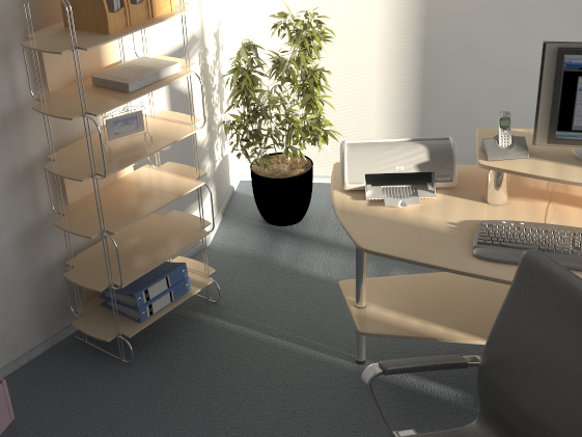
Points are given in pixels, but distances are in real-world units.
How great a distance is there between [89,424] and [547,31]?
118 inches

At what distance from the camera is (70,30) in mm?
3211

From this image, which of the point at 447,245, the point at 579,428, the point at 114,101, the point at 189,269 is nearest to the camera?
the point at 579,428

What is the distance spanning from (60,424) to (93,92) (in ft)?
4.29

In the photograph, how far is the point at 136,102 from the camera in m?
4.10

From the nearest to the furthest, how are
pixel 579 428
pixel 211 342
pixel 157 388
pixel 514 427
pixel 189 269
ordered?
pixel 579 428, pixel 514 427, pixel 157 388, pixel 211 342, pixel 189 269

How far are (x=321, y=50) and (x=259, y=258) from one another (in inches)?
42.8

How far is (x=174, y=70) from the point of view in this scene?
12.2ft

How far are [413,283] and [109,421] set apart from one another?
136cm

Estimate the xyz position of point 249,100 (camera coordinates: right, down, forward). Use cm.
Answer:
(-21, -59, 462)

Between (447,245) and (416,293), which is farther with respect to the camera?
(416,293)

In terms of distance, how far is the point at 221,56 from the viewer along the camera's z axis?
497 centimetres

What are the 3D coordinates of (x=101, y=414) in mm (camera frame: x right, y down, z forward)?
(-752, 778, 3574)

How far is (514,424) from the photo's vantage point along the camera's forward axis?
8.37 ft

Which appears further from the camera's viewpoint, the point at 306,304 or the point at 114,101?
the point at 306,304

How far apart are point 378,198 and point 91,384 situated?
55.2 inches

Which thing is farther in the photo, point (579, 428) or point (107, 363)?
point (107, 363)

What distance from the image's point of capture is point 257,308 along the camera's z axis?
4.22m

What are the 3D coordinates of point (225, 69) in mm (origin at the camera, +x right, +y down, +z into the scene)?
(-362, -819, 5082)

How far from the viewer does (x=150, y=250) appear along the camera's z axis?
13.0 feet

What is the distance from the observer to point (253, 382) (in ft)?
12.3

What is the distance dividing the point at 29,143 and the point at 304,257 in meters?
1.56

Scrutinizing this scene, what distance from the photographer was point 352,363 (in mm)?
3832
